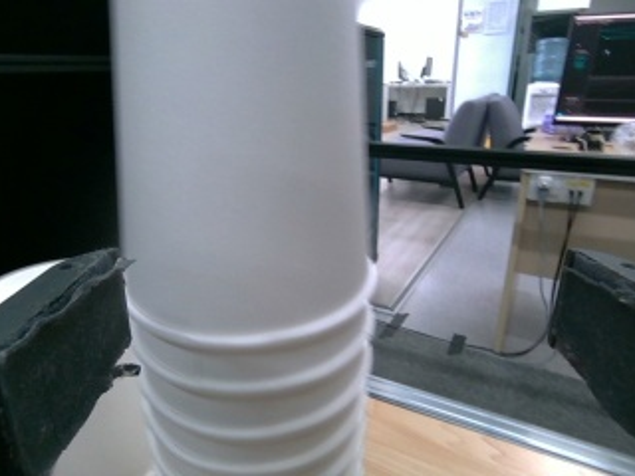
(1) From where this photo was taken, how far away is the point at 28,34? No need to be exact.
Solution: The z-distance from the camera to the point at 28,34 is 3 ft.
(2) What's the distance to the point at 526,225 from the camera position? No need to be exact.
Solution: Relative to the camera, the point at 526,225 sits at a depth of 5 ft.
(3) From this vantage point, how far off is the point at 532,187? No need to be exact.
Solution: The z-distance from the camera to the point at 532,187 is 4 ft.
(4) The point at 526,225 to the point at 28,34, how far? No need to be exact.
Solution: The point at 526,225 and the point at 28,34 are 5 ft apart.
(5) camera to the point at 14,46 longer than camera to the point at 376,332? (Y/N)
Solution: N
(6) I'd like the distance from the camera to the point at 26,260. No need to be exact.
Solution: The z-distance from the camera to the point at 26,260 is 3 ft.
